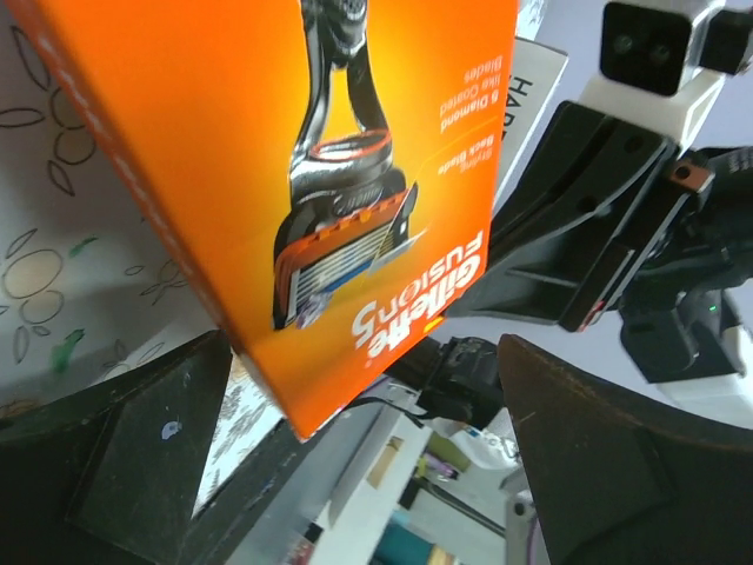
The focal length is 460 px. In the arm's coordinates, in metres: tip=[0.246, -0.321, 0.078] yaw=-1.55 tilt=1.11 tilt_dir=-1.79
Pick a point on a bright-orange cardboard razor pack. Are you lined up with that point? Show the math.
Bright-orange cardboard razor pack: pixel (304, 146)
Spot straight below the gripper: (361, 341)
Error right in the picture ≈ 0.008 m, ignoring height (the point only appears left of the landing spot because of the viewpoint)
Error up in the picture ≈ 0.072 m
Picture right, in the arm's axes = (cos(yaw), sin(yaw)) = (cos(-1.55), sin(-1.55)) = (0.021, -1.000)
Picture up, in the arm's axes = (-sin(yaw), cos(yaw)) = (1.000, 0.021)
Move = error right × picture right + error up × picture up = 0.008 × (0.021, -1.000) + 0.072 × (1.000, 0.021) = (0.072, -0.006) m
Goal = tip + move = (0.246, -0.321) + (0.072, -0.006) = (0.318, -0.327) m
Length of the move = √(0.072² + (-0.006)²) = 0.072 m
Lined up (within 0.02 m)? 0.072 ≥ 0.02, so no
